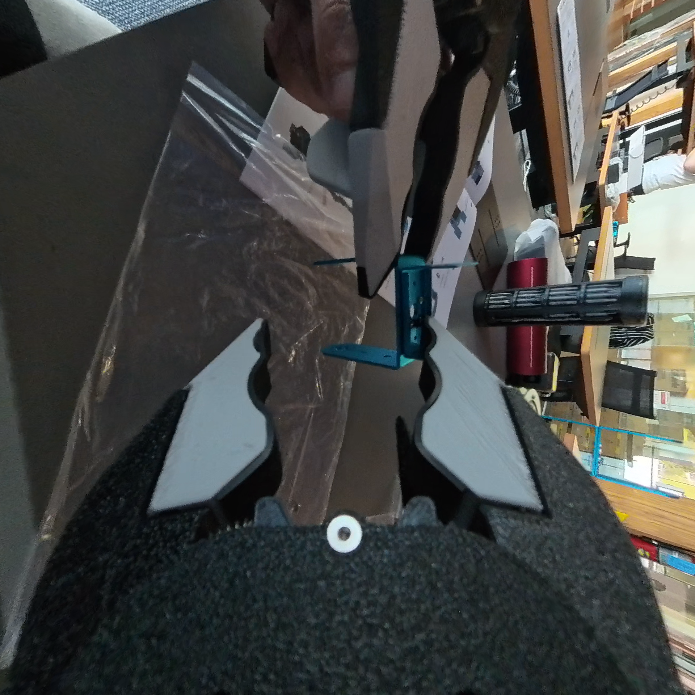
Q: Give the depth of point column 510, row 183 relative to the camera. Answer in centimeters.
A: 51.6 cm
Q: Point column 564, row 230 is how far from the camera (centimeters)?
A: 97.6 cm
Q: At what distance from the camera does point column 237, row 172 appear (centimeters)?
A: 18.0 cm
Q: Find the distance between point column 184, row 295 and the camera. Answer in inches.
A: 6.4 in
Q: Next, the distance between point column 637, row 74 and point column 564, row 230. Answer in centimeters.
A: 479.9 cm
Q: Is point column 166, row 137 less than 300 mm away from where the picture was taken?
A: Yes
